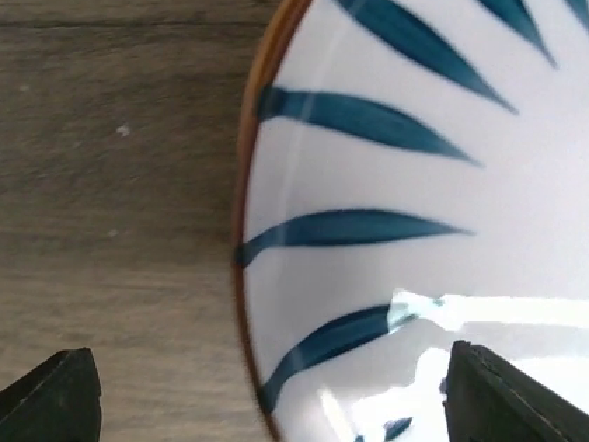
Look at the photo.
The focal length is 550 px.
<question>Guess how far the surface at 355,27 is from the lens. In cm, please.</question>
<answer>10.8cm</answer>
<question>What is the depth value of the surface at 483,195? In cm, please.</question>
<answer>12.3cm</answer>
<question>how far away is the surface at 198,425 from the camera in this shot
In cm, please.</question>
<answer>16.8cm</answer>
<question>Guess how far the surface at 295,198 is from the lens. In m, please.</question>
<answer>0.113m</answer>
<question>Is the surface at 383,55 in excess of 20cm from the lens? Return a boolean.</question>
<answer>False</answer>
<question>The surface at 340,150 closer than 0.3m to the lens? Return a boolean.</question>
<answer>True</answer>
